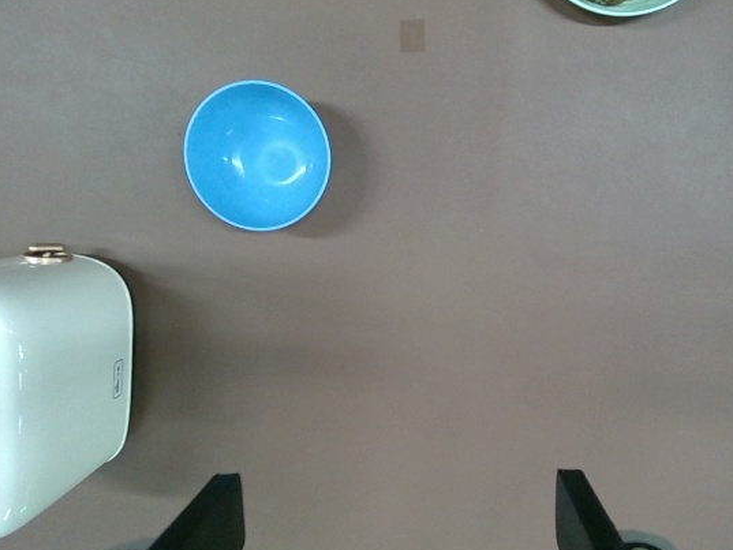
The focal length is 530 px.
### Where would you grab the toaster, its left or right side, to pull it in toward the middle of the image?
right

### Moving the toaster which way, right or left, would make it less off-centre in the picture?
right

